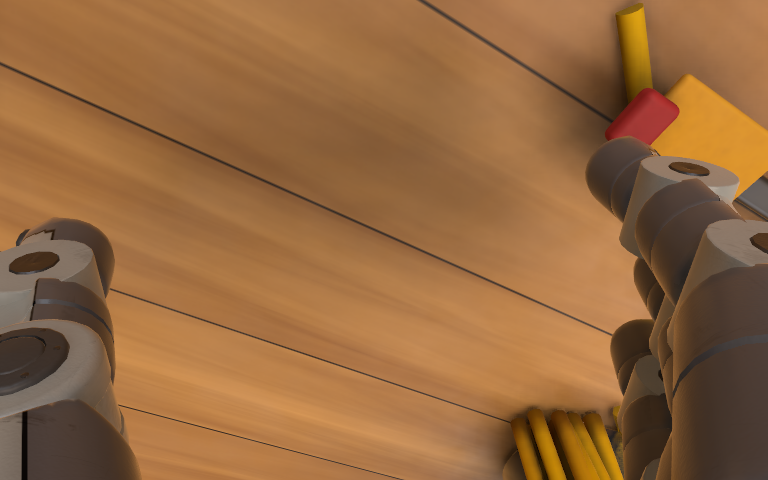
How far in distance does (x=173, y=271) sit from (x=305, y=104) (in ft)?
0.383

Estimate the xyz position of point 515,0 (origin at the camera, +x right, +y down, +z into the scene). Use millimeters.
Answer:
(49, -89, 192)

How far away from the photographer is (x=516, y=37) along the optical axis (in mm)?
200

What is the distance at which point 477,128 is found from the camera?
22.3 cm

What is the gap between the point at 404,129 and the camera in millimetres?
222

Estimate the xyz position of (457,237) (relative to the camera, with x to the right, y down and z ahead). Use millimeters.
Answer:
(37, -1, 259)

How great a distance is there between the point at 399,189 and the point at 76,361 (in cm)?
16.6

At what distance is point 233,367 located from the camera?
12.30 inches

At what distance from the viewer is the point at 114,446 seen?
85 millimetres

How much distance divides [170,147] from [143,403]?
191mm

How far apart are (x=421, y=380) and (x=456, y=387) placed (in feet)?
0.081

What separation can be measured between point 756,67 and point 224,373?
31.2 centimetres

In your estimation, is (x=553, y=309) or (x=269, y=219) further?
(x=553, y=309)

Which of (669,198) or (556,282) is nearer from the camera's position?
(669,198)

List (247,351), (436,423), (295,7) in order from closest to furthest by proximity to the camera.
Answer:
1. (295,7)
2. (247,351)
3. (436,423)

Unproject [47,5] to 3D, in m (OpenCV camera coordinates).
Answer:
(-0.122, -0.085, 0.187)

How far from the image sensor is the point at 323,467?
0.386 meters

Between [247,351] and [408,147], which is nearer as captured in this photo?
[408,147]

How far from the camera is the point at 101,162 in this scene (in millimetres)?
226

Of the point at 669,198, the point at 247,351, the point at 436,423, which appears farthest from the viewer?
the point at 436,423

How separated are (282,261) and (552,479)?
21.1cm

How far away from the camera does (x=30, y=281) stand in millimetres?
119

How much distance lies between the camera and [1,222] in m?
0.242
